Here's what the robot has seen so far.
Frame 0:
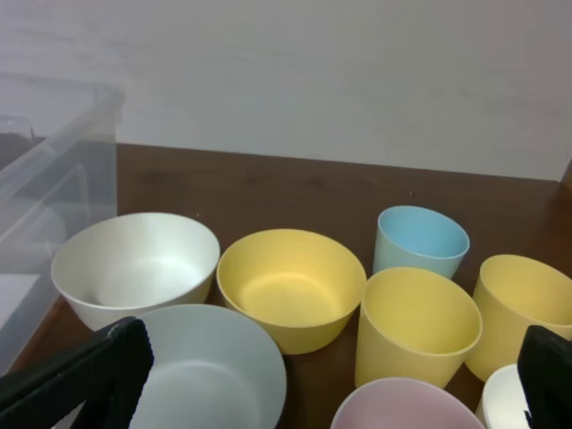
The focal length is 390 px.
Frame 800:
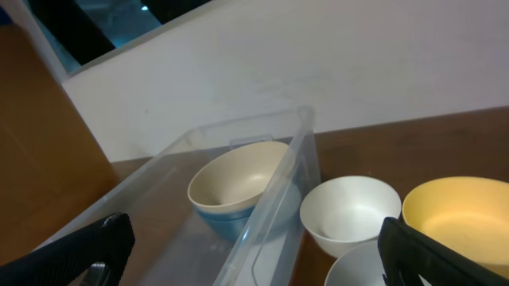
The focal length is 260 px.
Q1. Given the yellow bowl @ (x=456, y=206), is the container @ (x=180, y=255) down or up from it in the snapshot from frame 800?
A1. Down.

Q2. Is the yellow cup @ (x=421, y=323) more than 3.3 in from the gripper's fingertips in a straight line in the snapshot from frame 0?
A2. Yes.

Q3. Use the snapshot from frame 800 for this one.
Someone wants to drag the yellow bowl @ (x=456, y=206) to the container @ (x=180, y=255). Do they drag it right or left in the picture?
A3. Left.

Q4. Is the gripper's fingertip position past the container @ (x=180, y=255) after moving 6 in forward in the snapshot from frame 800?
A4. No.

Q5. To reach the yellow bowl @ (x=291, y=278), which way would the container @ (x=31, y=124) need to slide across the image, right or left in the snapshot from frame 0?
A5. Right.

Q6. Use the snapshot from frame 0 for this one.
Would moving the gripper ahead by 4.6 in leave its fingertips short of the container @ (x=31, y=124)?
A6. Yes.

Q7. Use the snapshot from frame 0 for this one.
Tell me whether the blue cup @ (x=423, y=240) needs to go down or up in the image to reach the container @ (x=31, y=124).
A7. Up.

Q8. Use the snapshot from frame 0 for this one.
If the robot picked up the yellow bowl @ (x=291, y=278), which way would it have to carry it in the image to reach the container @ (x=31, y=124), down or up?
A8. Up.

